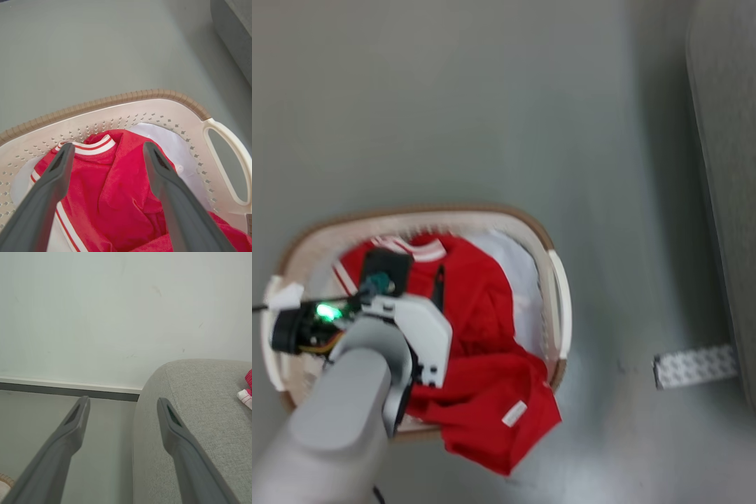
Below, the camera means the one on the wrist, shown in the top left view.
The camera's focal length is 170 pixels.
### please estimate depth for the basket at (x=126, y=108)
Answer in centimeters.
Somewhere near 22.7 centimeters.

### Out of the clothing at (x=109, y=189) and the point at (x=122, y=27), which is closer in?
Looks like the clothing at (x=109, y=189).

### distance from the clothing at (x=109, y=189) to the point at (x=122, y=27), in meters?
Close to 0.395 meters.

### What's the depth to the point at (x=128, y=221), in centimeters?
Maybe 22.0 centimeters.

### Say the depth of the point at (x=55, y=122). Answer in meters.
The camera is 0.194 meters from the point at (x=55, y=122).

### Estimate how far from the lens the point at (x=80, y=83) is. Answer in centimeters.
That's 36.9 centimeters.

